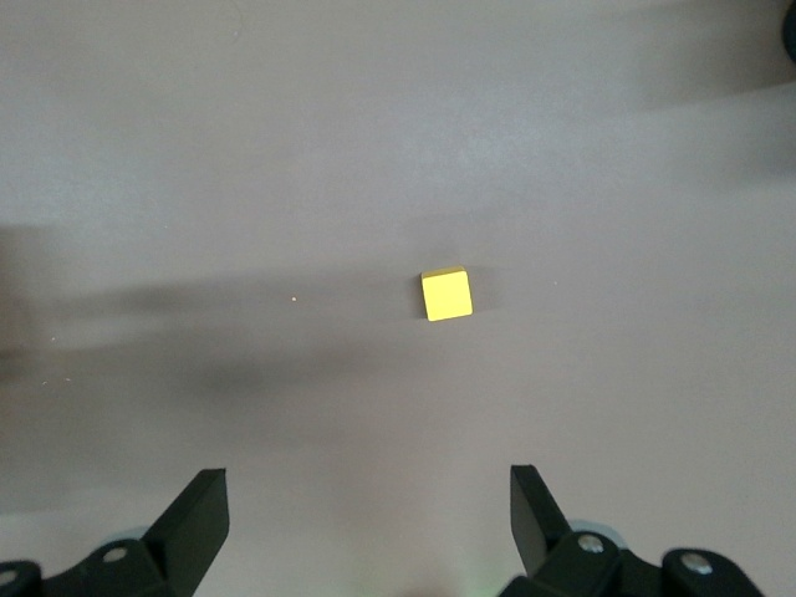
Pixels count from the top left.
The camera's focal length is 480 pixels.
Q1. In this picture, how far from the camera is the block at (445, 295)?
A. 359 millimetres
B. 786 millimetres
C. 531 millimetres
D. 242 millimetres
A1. C

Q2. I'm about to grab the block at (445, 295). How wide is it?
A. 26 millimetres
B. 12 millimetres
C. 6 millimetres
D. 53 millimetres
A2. D

